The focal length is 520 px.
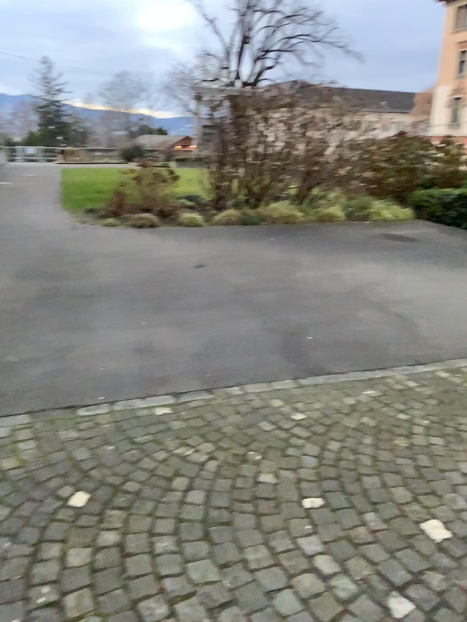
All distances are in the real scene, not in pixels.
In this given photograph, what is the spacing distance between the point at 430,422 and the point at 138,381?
5.84ft

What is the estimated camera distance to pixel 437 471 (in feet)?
8.20

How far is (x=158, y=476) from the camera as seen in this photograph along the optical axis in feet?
7.87

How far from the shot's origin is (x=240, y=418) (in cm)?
293

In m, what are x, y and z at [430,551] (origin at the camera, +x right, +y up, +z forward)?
(0.77, -0.96, 2.01)

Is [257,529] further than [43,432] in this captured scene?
No

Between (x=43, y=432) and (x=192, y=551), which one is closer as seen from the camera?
(x=192, y=551)

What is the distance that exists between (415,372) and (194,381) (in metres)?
1.54

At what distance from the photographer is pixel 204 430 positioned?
2.79 meters

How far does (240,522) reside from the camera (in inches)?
83.8

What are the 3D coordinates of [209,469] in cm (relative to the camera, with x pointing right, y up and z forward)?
(-11, -78, 246)

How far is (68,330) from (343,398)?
228 centimetres

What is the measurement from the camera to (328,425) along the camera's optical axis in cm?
288

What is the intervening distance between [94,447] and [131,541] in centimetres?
70

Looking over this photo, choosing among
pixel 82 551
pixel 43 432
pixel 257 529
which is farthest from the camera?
pixel 43 432

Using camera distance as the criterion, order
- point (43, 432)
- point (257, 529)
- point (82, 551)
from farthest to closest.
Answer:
point (43, 432) > point (257, 529) > point (82, 551)

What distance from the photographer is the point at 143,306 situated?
4855 millimetres

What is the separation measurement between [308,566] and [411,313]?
3.33 metres

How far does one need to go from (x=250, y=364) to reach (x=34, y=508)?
1805 mm

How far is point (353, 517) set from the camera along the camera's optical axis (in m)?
2.18

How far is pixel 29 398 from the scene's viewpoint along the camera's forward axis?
308 centimetres

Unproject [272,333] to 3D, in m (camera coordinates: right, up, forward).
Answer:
(0.33, -0.24, 4.27)
